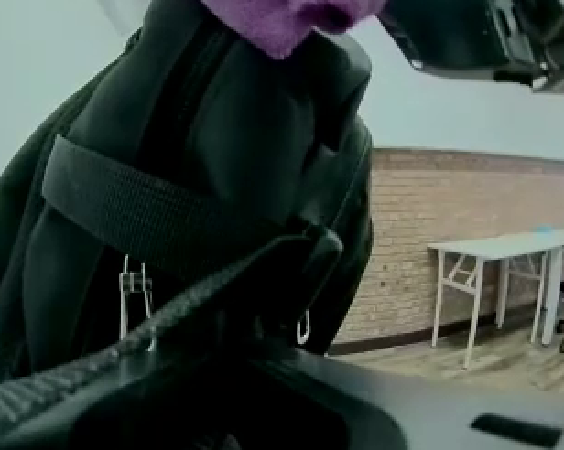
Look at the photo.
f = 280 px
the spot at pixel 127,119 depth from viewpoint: 0.08 m
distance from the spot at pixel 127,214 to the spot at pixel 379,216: 2.03 m
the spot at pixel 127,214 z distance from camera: 0.08 m
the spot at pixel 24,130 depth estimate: 0.55 m
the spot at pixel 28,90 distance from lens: 0.54 m
